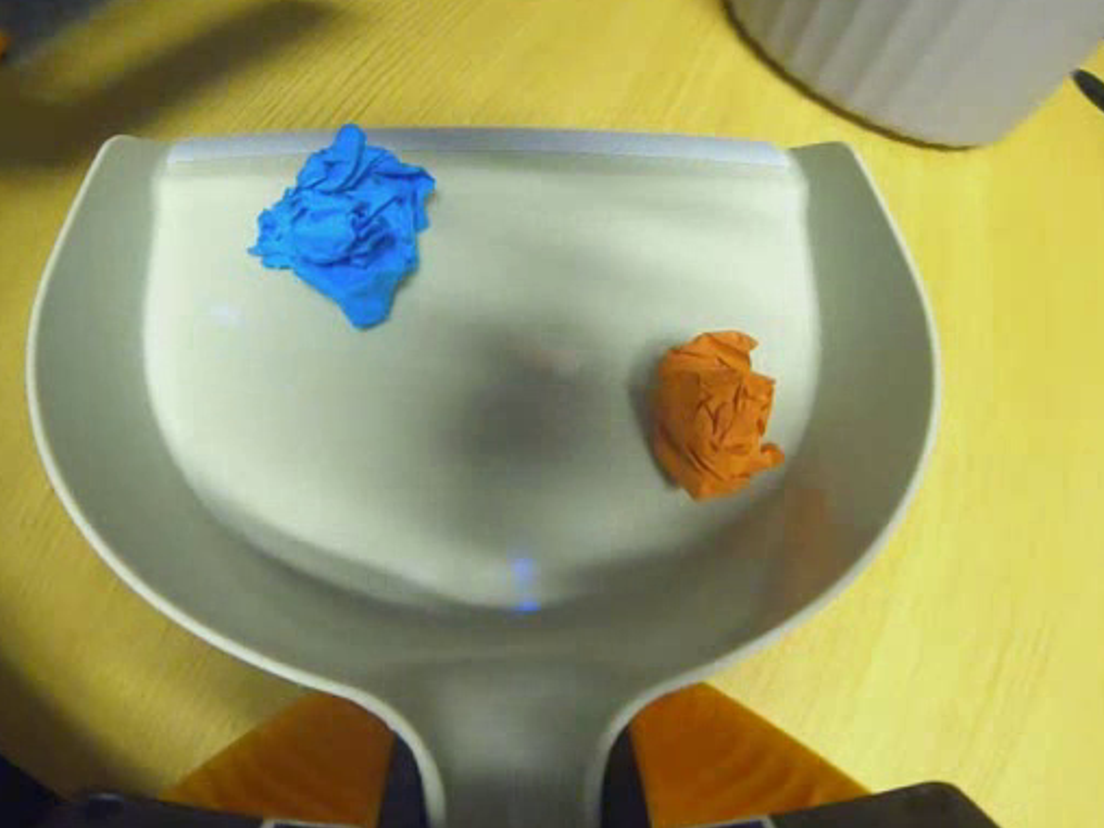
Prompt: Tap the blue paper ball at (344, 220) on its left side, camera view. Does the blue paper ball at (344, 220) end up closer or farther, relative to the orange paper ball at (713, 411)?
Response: closer

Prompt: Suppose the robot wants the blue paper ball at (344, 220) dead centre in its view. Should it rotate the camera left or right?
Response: left

